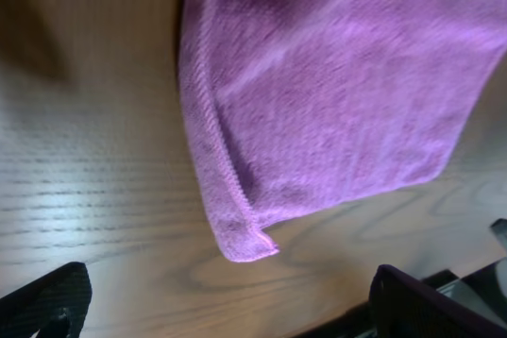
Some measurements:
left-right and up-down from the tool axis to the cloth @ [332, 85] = 3 inches to the right, then 1 inch up.
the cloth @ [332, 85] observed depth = 8 inches.
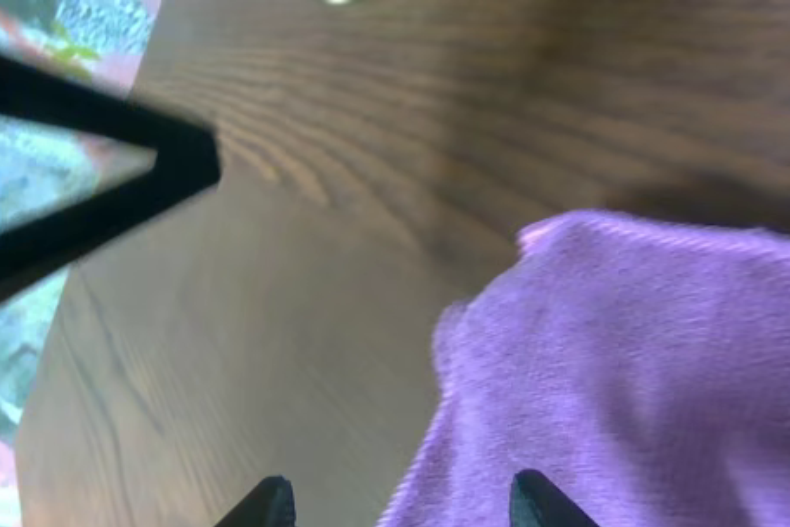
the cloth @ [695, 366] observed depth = 5 inches.
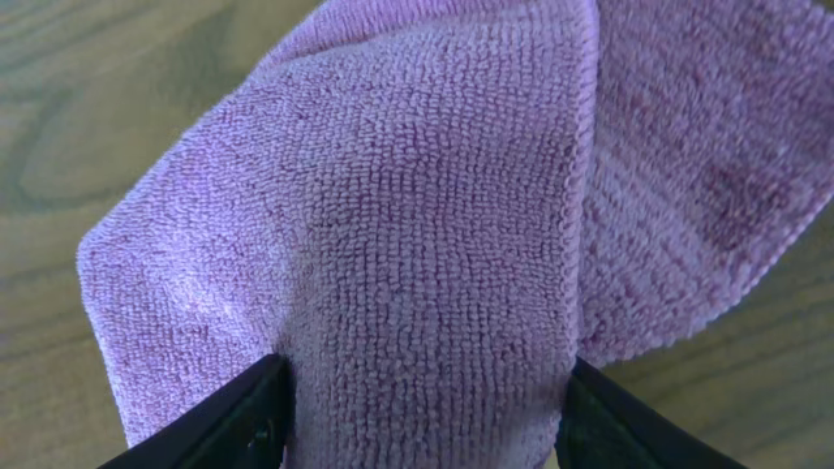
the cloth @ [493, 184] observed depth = 3 inches.
